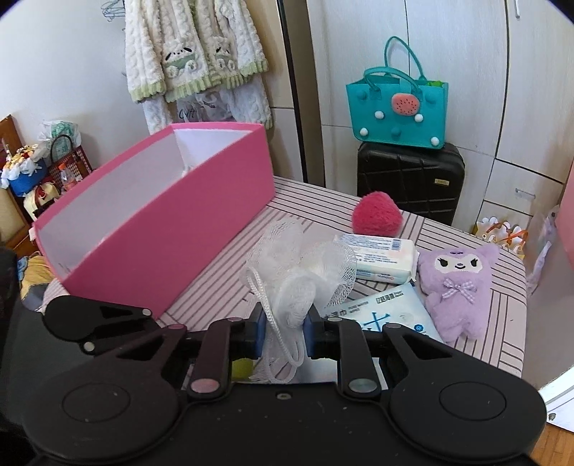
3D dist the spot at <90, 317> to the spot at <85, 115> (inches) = 56.5
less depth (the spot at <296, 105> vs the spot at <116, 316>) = spot at <116, 316>
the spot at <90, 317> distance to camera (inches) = 5.8
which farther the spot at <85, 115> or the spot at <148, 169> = spot at <85, 115>
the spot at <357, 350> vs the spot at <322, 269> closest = spot at <357, 350>
